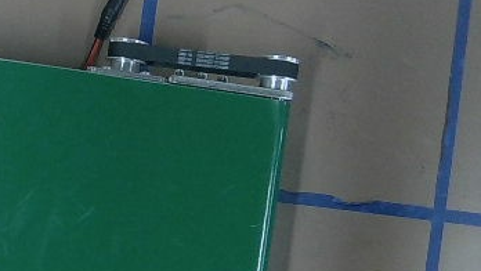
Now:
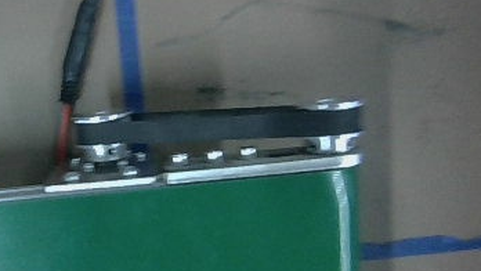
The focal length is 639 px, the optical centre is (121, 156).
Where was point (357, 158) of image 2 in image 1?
[290, 96]
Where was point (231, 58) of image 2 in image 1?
[215, 38]
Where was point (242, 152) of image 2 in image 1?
[219, 78]
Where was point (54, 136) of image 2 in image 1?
[84, 58]
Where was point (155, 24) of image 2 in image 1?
[170, 2]
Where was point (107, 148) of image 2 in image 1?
[127, 62]
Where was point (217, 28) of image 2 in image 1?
[210, 16]
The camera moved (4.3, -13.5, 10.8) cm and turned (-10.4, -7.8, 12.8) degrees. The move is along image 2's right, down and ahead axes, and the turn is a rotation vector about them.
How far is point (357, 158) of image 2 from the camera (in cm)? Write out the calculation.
Same point in image 1: (290, 96)
Lens distortion: small
Without the rotation = (290, 96) rotated by (10.4, 7.8, -12.8) degrees = (363, -79)
Shift in y = -79 - 158 = -237 px
Pixels from centre = -79 - 156 = -235 px
Depth = (focal length * move down - pixels from centre * move ahead) / shift = (639 * (-13.5) - (-235) * 10.8) / (-237) = (-8626.5 - (-2538)) / (-237) = -6088.5 / (-237) = 25.7 cm
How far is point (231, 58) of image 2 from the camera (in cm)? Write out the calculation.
Same point in image 1: (215, 38)
Lens distortion: small
Without the rotation = (215, 38) rotated by (10.4, 7.8, -12.8) degrees = (269, -122)
Shift in y = -122 - 58 = -180 px
Pixels from centre = -122 - 156 = -278 px
Depth = (focal length * move down - pixels from centre * move ahead) / shift = (639 * (-13.5) - (-278) * 10.8) / (-180) = (-8626.5 - (-3002.4)) / (-180) = -5624.1 / (-180) = 31.2 cm
